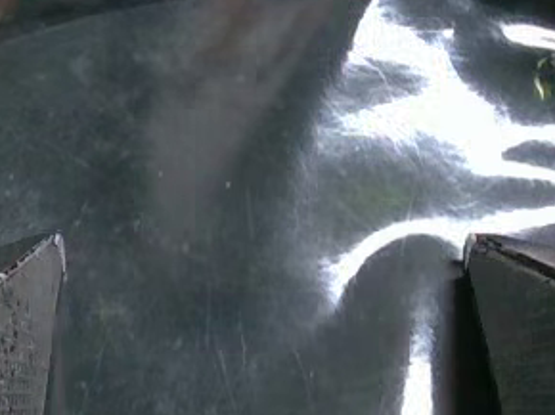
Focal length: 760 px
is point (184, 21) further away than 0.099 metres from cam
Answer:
Yes.
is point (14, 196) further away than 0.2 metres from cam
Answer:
No.
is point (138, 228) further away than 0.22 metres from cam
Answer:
No.
